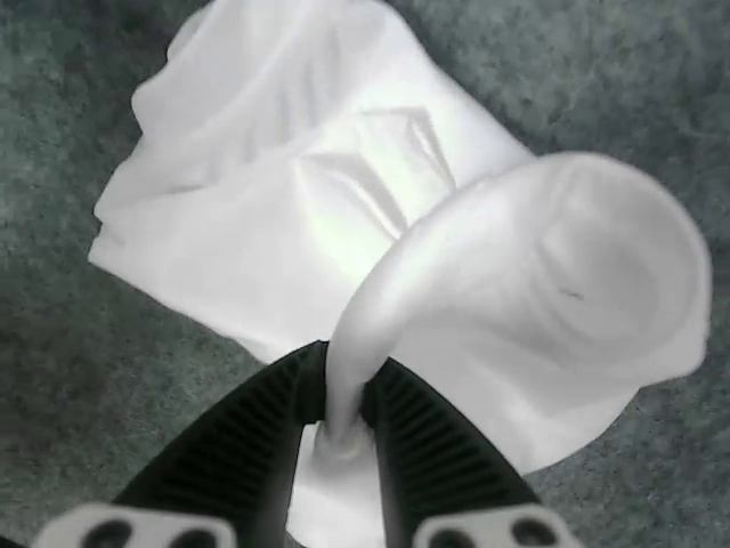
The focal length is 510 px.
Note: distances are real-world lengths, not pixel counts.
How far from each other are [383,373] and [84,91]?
0.137 metres

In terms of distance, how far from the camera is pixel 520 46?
0.546ft

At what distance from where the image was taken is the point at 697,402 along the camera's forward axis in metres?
0.211

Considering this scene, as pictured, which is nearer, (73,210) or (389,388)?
(389,388)

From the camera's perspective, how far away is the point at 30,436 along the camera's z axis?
0.207 meters

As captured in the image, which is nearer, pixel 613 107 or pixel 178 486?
pixel 178 486

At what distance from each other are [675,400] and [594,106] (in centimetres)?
12.4

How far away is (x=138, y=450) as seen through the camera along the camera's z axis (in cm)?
21.7

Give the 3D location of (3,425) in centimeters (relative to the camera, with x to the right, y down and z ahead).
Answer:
(-14.8, 6.0, 20.4)

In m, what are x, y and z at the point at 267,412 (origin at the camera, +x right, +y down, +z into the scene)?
(-0.022, 0.028, 0.103)

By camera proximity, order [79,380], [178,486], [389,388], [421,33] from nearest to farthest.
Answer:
[178,486]
[389,388]
[421,33]
[79,380]

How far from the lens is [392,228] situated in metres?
0.167

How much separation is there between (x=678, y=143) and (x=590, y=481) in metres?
0.143

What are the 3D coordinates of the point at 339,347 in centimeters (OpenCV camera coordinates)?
(-0.9, 1.8, 12.4)

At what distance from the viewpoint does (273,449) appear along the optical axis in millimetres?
94

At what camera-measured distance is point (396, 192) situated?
0.545ft

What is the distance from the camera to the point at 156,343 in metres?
0.200

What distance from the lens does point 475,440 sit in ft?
0.315

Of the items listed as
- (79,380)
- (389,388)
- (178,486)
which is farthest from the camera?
(79,380)

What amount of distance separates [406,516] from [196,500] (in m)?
0.032

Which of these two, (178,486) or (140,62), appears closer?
(178,486)

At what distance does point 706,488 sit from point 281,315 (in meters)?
0.202

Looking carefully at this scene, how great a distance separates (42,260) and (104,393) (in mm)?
57
